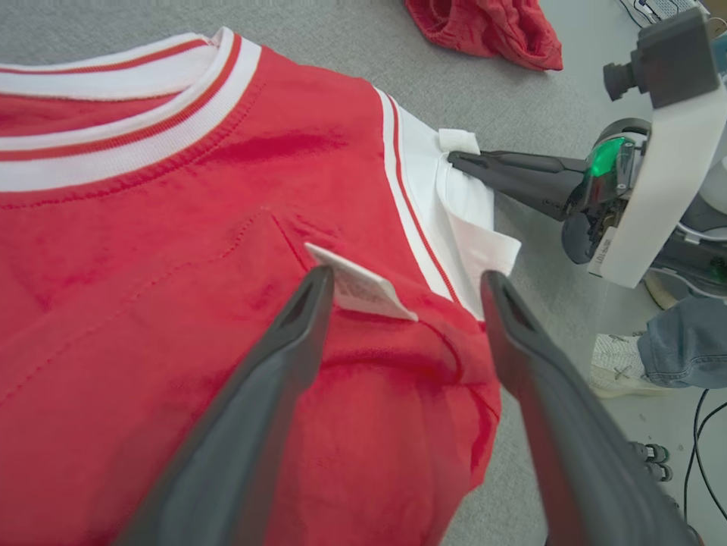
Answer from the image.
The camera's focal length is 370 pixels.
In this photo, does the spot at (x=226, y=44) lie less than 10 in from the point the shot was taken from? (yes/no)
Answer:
Yes.
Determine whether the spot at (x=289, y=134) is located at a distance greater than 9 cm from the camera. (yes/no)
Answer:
Yes.
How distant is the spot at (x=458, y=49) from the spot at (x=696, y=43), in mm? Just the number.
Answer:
155
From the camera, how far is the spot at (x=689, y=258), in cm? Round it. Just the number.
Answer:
16
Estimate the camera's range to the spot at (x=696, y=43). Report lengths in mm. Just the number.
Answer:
123
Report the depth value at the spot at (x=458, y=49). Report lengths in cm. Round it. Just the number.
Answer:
25
